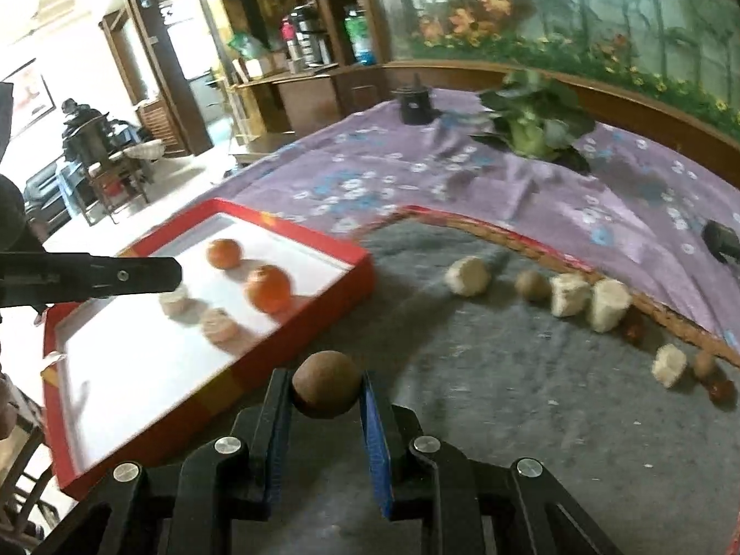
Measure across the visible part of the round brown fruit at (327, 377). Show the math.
Real size ≈ 2.4 cm
Edges: (327, 350), (327, 418)
Size in the image = 418 - 350 = 68 px
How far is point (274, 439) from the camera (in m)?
0.082
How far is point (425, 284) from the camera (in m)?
0.239
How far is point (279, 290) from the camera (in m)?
0.231
